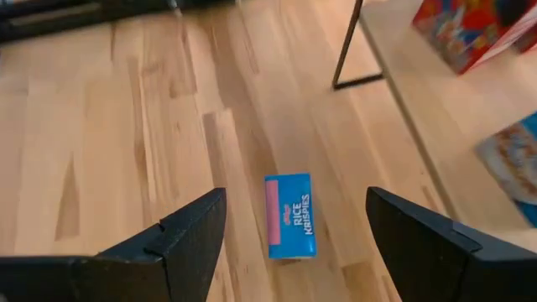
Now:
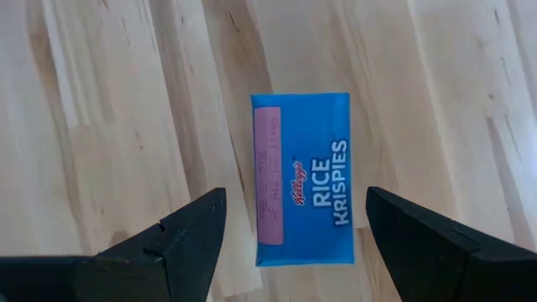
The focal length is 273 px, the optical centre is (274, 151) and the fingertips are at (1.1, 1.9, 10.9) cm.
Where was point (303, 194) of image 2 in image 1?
[289, 219]
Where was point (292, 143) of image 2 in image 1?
[283, 196]
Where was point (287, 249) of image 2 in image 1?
[282, 246]
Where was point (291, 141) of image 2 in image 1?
[283, 195]
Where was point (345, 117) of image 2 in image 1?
[308, 184]
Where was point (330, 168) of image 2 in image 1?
[301, 207]
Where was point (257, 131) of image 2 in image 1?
[267, 192]
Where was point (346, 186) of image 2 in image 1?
[309, 216]
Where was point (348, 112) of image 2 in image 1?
[309, 181]
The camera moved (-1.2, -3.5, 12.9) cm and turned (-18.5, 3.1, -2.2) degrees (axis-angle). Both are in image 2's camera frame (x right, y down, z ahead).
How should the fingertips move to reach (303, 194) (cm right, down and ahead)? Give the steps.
Match in image 1: (289, 219)
Lens distortion: small
Without the rotation = (289, 219) rotated by (18.5, -3.1, 2.2) degrees = (273, 130)
Parallax in y = 130 - 194 = -64 px
Pixels from centre = 130 - 151 = -21 px
Depth = (focal length * move down - pixels from centre * move ahead) / parallax = (273 * (-3.5) - (-21) * 12.9) / (-64) = (-955.5 - (-270.9)) / (-64) = -684.6 / (-64) = 10.7 cm
Right of the camera = (x - centre x) * depth / focal length = (303 - 274) * 10.7 / 273 = 1.1 cm
Down from the camera = (y - centre y) * depth / focal length = (194 - 151) * 10.7 / 273 = 1.7 cm
From the fingertips = (right, down, depth) - fingertips = (1.1, 1.7, 10.7) - (1.1, 1.9, 10.9) = (0.0, -0.2, -0.2) cm
Between the fingers? yes
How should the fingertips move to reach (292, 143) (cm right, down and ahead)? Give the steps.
Match in image 1: (283, 196)
Lens distortion: small
Without the rotation = (283, 196) rotated by (18.5, -3.1, 2.2) degrees = (268, 107)
Parallax in y = 107 - 143 = -36 px
Pixels from centre = 107 - 151 = -44 px
Depth = (focal length * move down - pixels from centre * move ahead) / parallax = (273 * (-3.5) - (-44) * 12.9) / (-36) = (-955.5 - (-567.6)) / (-36) = -387.9 / (-36) = 10.8 cm
Right of the camera = (x - centre x) * depth / focal length = (292 - 274) * 10.8 / 273 = 0.7 cm
Down from the camera = (y - centre y) * depth / focal length = (143 - 151) * 10.8 / 273 = -0.3 cm
From the fingertips = (right, down, depth) - fingertips = (0.7, -0.3, 10.8) - (1.1, 1.9, 10.9) = (-0.4, -2.2, -0.1) cm
Between the fingers? no
